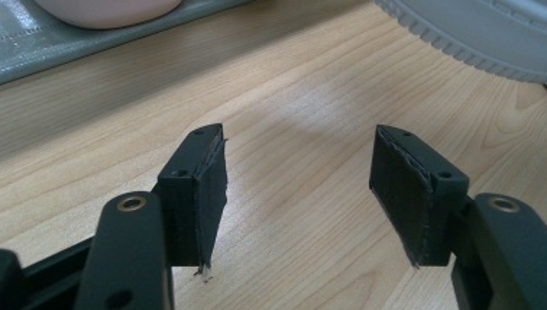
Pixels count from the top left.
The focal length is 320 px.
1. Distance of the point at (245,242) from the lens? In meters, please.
about 0.159 meters
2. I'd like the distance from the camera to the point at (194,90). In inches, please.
about 7.7 inches
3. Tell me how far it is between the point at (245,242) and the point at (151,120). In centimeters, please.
about 8.6 centimeters
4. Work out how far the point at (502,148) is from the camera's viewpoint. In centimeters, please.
about 23.5 centimeters
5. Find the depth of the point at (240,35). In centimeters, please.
about 22.7 centimeters
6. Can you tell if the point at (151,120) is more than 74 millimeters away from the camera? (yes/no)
yes
